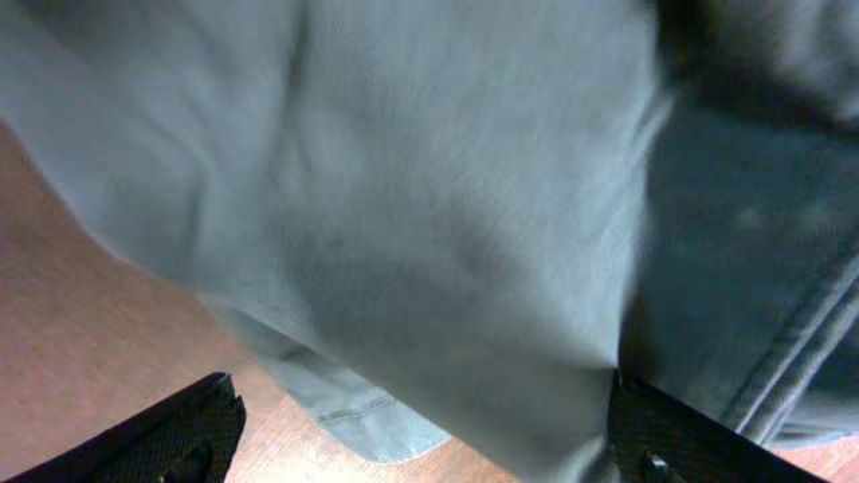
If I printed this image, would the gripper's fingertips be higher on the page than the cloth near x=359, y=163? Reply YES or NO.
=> NO.
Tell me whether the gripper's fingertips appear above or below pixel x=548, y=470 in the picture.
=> Above.
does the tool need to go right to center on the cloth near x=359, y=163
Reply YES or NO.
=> NO.
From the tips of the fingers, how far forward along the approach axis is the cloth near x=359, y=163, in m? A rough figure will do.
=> 0.07 metres.
